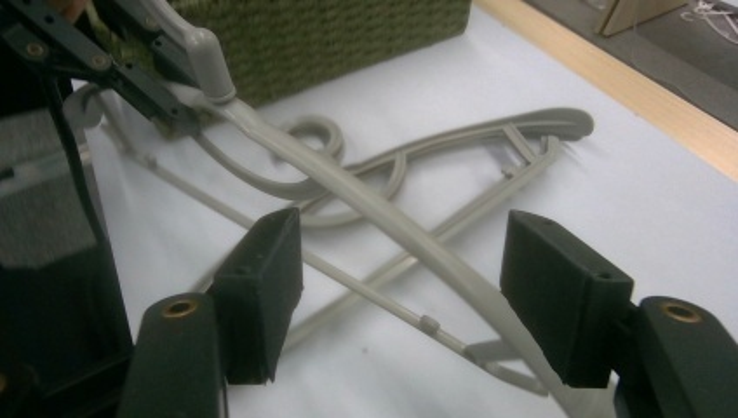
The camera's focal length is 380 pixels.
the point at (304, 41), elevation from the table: 5.6 cm
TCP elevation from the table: 17.5 cm
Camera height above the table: 27.1 cm
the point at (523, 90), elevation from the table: 0.0 cm
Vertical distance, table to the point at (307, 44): 5.2 cm
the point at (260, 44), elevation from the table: 6.7 cm
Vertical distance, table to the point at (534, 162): 2.7 cm
